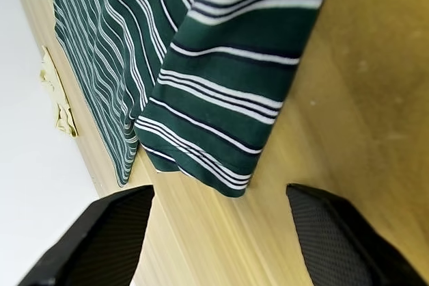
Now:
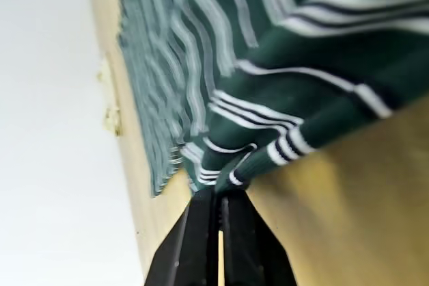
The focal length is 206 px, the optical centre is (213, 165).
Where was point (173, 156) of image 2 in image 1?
[128, 134]
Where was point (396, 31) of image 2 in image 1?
moved
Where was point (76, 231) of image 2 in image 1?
[50, 238]
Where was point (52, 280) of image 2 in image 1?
out of view
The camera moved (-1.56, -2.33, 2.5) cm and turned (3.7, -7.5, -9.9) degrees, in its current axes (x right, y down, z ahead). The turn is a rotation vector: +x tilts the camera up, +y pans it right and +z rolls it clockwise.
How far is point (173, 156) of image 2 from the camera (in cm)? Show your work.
Match in image 1: (128, 134)
Lens distortion: small
With the camera's turn undone = (128, 134) rotated by (-3.7, 7.5, 9.9) degrees = (164, 137)
Disparity in y = 137 - 156 = -19 px
Pixels from centre = 137 - 165 = -28 px
Depth = (focal length × move down - pixels from centre × move ahead) / disparity = (206 × (-2.33) - (-28) × 2.5) / (-19) = (-479.98 - (-70)) / (-19) = -409.98 / (-19) = 21.6 cm
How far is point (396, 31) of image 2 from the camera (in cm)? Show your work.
Match in image 1: it moved, so can't triangulate
Estimated depth ≈ 5.5 cm
